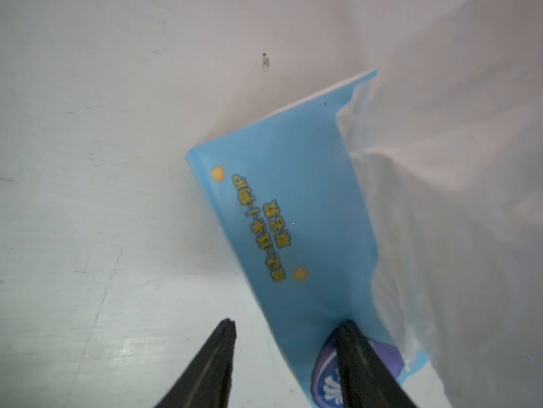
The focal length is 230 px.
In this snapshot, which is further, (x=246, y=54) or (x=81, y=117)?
(x=246, y=54)

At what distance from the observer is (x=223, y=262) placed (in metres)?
0.131

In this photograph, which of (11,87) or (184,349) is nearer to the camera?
(11,87)

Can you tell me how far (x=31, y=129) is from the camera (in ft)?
0.316

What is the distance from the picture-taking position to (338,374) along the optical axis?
9.0 cm

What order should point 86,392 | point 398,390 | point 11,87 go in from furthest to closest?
point 86,392 → point 11,87 → point 398,390

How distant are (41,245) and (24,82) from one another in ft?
0.201

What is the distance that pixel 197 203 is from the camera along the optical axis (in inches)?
4.81

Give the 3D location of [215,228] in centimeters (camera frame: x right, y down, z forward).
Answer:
(-3.0, 1.3, 12.7)

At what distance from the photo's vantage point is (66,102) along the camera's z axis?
99mm

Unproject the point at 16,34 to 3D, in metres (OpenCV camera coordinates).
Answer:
(-0.098, -0.061, 0.092)

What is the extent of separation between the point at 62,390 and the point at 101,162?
0.332 feet

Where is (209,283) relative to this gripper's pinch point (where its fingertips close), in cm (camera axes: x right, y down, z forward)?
(-3.9, -0.9, 3.5)

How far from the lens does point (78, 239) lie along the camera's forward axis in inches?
4.19

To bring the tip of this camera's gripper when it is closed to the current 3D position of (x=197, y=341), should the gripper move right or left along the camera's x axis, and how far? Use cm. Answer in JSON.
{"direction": "left", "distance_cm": 4.6}

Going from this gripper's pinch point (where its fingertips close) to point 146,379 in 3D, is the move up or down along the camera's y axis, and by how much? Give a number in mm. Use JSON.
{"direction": "down", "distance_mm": 37}

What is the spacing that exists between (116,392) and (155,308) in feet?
0.141

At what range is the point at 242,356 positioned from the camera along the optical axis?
14.3 centimetres

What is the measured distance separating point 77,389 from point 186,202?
3.82 inches

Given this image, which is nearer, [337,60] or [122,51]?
[122,51]

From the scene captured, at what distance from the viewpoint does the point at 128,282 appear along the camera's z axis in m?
0.116

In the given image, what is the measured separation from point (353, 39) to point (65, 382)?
0.232 m

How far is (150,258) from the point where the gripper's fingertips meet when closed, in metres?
0.074

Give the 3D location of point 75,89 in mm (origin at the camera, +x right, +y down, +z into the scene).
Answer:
(-82, -45, 99)

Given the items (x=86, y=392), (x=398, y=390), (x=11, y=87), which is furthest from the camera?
(x=86, y=392)

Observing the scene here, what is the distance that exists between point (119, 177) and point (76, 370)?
0.088m

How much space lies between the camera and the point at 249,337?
0.143m
